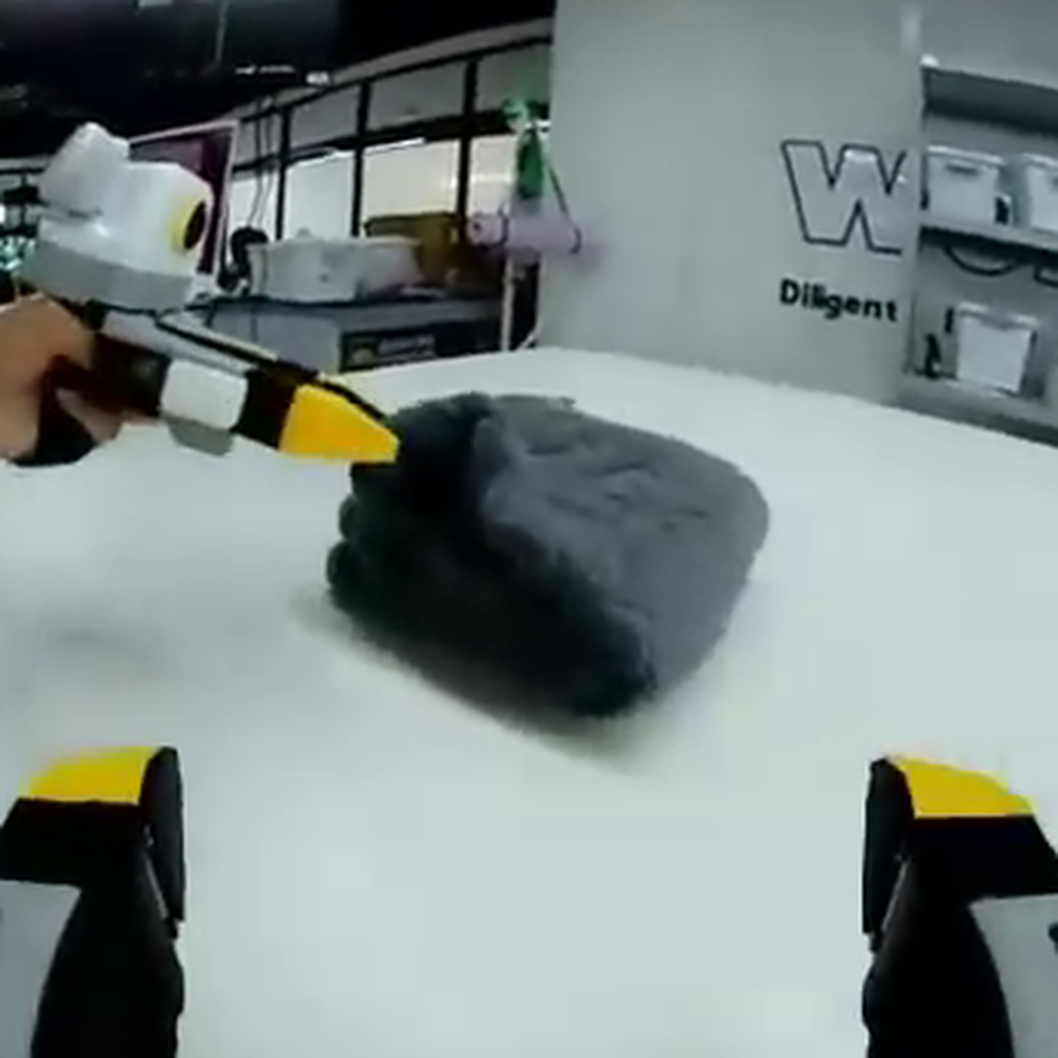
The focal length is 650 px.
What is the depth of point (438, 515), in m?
0.278
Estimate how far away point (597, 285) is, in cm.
294.8
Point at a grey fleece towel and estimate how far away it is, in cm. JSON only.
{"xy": [542, 548], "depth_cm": 24.8}
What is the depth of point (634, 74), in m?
2.602
